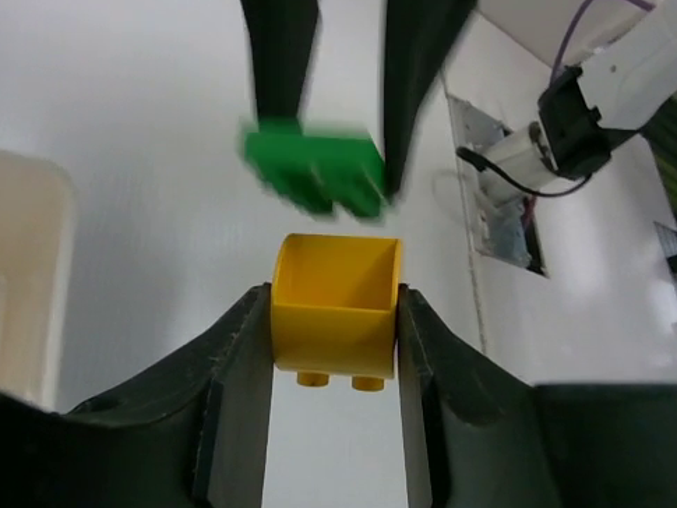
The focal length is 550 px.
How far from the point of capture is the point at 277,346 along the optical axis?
0.140 m

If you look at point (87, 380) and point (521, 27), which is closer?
point (87, 380)

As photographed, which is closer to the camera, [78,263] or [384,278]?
[384,278]

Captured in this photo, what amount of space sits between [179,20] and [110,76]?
8.7 centimetres

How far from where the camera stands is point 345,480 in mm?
365

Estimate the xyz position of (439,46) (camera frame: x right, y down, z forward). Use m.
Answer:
(0.029, -0.060, 0.155)

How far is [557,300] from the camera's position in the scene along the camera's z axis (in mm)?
612

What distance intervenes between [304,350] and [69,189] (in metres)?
0.144

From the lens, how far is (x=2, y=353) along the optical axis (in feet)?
0.866

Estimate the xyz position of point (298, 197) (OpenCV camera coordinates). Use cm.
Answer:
(-1.1, -1.5, 14.4)

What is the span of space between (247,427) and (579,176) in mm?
508

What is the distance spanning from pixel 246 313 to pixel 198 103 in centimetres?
31.4

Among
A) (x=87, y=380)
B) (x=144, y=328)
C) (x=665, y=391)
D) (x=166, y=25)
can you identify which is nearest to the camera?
(x=665, y=391)

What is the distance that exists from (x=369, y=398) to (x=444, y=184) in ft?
0.837

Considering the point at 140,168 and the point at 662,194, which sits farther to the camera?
the point at 662,194

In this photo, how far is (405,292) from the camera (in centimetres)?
14.0

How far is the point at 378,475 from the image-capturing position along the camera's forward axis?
15.05 inches

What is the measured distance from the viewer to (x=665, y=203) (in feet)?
3.253

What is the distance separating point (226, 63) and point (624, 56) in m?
0.329

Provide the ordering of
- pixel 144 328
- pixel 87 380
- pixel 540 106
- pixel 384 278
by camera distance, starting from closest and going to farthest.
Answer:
1. pixel 384 278
2. pixel 87 380
3. pixel 144 328
4. pixel 540 106

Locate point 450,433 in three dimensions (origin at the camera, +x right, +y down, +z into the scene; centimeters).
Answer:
(1.2, 2.0, 6.1)

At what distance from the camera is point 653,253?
2.825 ft

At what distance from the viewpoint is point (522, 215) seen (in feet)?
2.075
